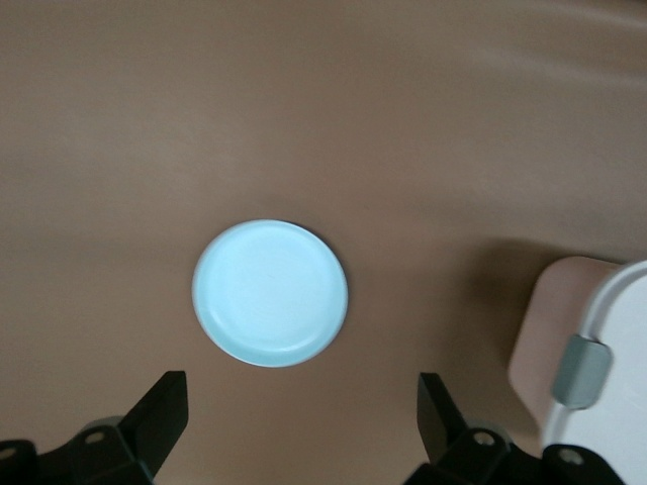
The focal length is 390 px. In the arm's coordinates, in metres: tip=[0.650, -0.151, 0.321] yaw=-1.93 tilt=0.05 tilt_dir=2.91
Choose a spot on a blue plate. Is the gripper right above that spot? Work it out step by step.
Blue plate: at (270, 290)
Where the gripper would land: (316, 260)
Gap right in the image: about -0.059 m
Gap up in the image: about -0.038 m
Image right, in the arm's axes = (cos(yaw), sin(yaw)) = (cos(-1.93), sin(-1.93)) = (-0.352, -0.936)
Image up, in the arm's axes = (-sin(yaw), cos(yaw)) = (0.936, -0.352)
Move = gap right * image right + gap up * image up = -0.059 * (-0.352, -0.936) + (-0.038) * (0.936, -0.352) = (-0.015, 0.069) m
Goal = tip + move = (0.650, -0.151) + (-0.015, 0.069) = (0.635, -0.082) m
Distance to move = sqrt((-0.015)^2 + 0.069^2) = 0.071 m
Lined up (within 0.02 m)? 0.071 >= 0.02, so no
